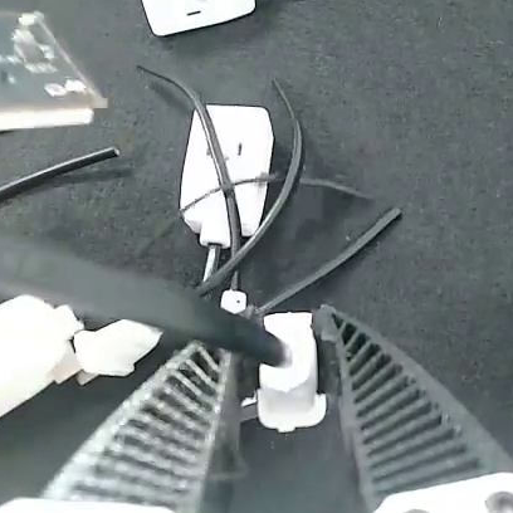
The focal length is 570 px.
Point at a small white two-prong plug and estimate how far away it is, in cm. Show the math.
Location: (292, 401)
Opposite edges: (259, 377), (317, 367)
Span in the image = sqrt((317 - 259)**2 + (377 - 367)**2) = 59 px
Real span ~ 1.2 cm
Distance = focal length * real span / span in the image = 570 * 1.2 / 59 = 11.6 cm
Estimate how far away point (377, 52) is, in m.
0.261
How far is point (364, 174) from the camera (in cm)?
23.7
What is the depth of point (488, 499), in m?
0.077
